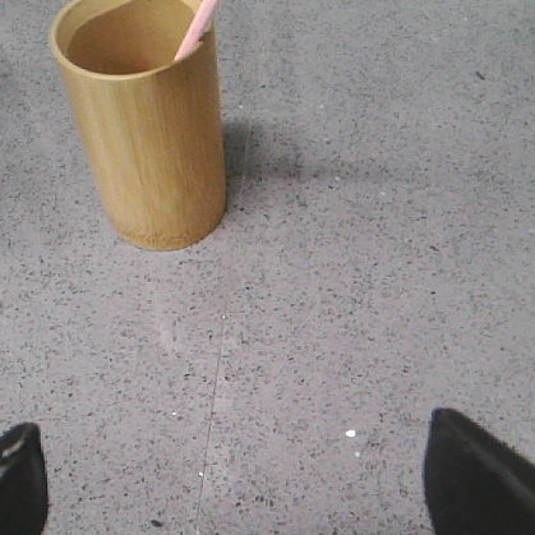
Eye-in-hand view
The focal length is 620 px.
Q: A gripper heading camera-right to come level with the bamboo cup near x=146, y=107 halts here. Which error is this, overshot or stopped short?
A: overshot
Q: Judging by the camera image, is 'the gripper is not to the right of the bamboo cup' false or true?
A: false
